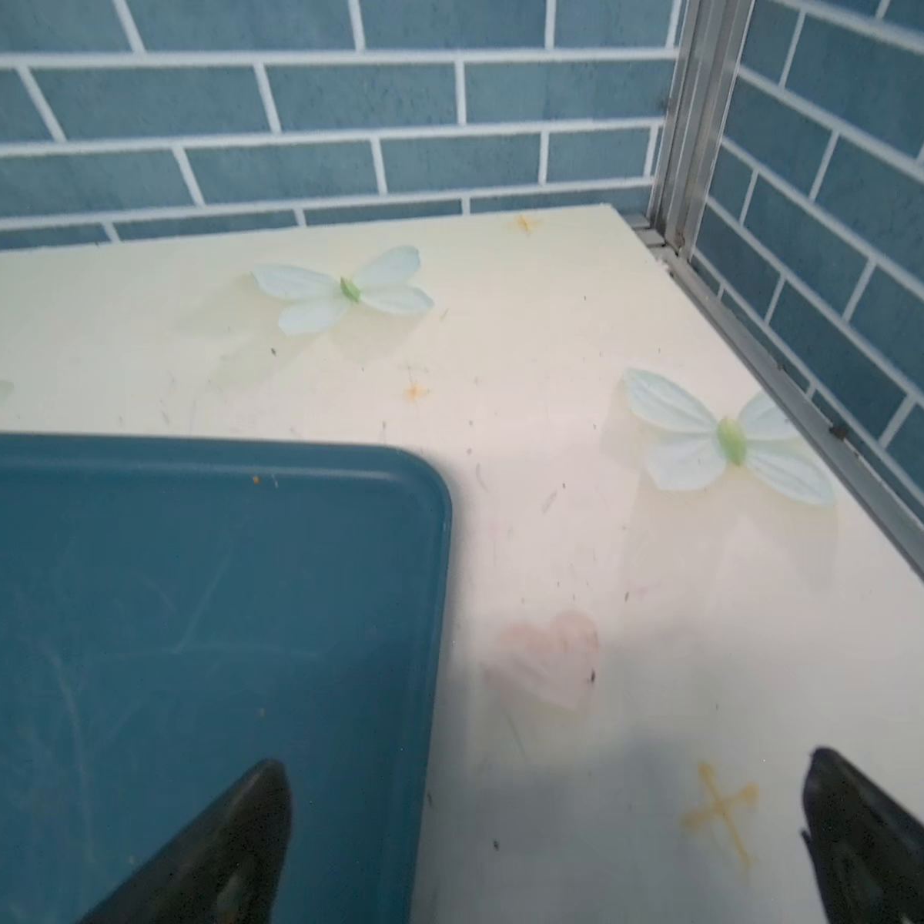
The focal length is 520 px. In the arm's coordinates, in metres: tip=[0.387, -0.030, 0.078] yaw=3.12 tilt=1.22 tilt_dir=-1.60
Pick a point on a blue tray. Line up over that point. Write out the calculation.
Blue tray: pixel (81, 621)
Going straight down, the gripper lands at: (525, 858)
Error right in the image ~ -0.147 m
Error up in the image ~ 0.060 m
Image right, in the arm's axes = (cos(yaw), sin(yaw)) = (cos(3.12), sin(3.12)) = (-1.000, 0.022)
Image up, in the arm's axes = (-sin(yaw), cos(yaw)) = (-0.022, -1.000)
Move = error right * image right + error up * image up = -0.147 * (-1.000, 0.022) + 0.060 * (-0.022, -1.000) = (0.146, -0.063) m
Goal = tip + move = (0.387, -0.030) + (0.146, -0.063) = (0.533, -0.093) m
Distance to move = sqrt(0.146**2 + (-0.063)**2) = 0.159 m
Lined up before moving (within 0.02 m)? 0.159 >= 0.02, so no
